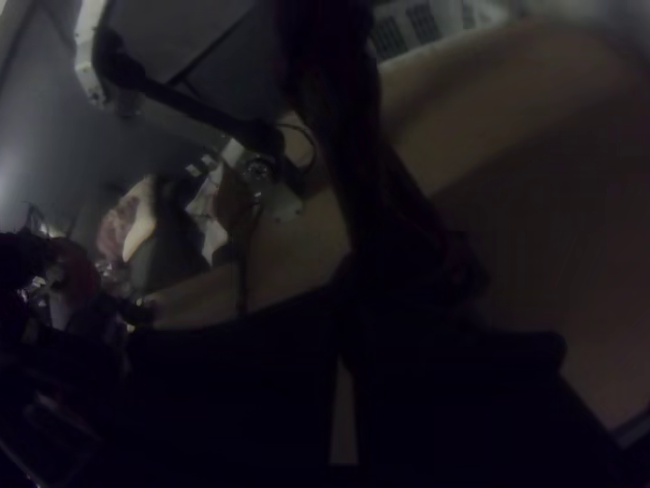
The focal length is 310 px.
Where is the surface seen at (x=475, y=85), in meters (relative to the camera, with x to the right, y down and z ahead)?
(0.252, -0.263, 0.428)

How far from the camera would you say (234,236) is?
53.9 cm

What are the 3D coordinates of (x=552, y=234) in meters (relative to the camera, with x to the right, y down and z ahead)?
(0.245, -0.003, 0.272)

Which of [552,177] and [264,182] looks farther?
[264,182]

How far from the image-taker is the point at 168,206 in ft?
6.28

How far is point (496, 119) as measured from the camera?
1.233 feet

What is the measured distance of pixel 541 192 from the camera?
298 mm

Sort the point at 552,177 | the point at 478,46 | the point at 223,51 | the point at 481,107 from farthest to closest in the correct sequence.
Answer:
the point at 223,51 > the point at 478,46 > the point at 481,107 > the point at 552,177

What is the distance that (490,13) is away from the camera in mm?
510

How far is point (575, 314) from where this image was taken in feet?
0.74

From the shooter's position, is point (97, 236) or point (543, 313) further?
point (97, 236)

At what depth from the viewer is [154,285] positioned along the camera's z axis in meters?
1.61

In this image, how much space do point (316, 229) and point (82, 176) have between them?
2.69 metres

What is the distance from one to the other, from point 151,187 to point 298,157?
1.88 metres

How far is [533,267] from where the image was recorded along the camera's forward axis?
0.27m

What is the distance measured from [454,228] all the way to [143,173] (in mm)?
2441

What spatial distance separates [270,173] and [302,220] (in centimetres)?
8.7
